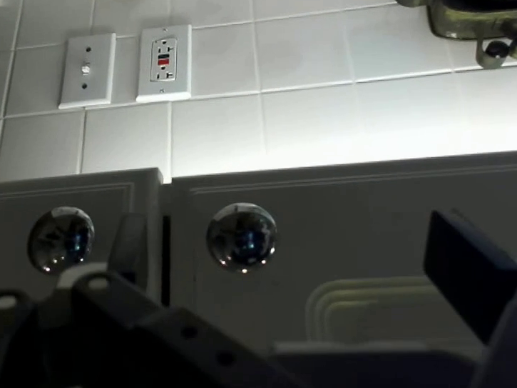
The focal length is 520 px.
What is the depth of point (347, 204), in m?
0.234
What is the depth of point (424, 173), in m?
0.235
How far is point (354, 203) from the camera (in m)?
0.234
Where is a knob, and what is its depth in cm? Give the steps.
Pixel: (60, 240)
Endpoints: (27, 253), (92, 224)
Span in pixels = √((92 − 27)² + (253 − 224)²) = 71 px
Physical span ≈ 3.1 cm
Distance from the camera = focal length × physical span / span in pixels = 520 × 3.1 / 71 = 22.7 cm
